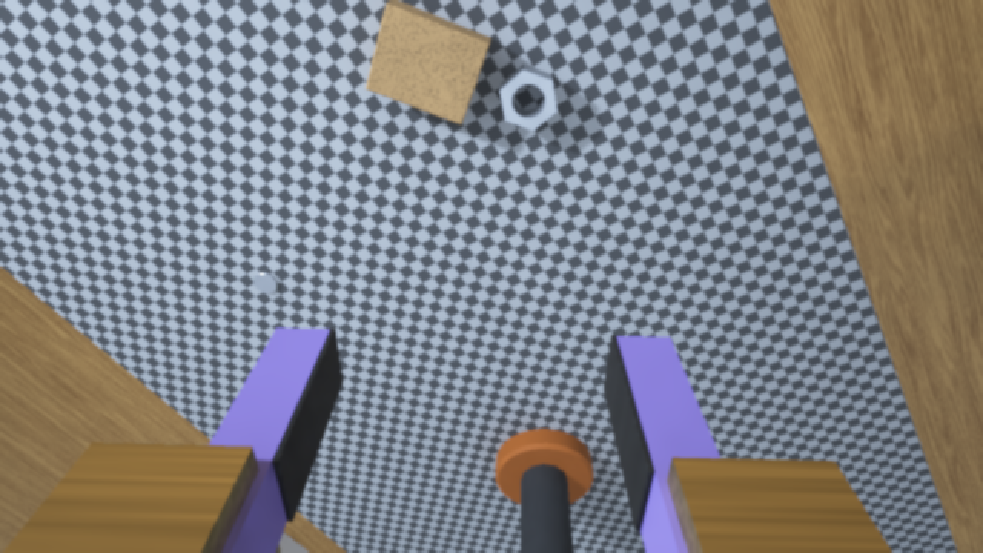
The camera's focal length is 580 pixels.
Relative to the jaws, the side-to-side position of the coin is 178 millimeters to the left.
To be level with the nut, the gripper must still advance 285 millimeters.
Measured at the fingertips, my distance to the box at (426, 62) is 278 millimeters.
Relative to the jaws, the side-to-side position of the nut is 23 millimeters to the right.
The separation between the fingertips and point (708, 119) measures 326 millimeters.
To be in line with point (432, 237), the fingertips should slide 45 millimeters to the left.
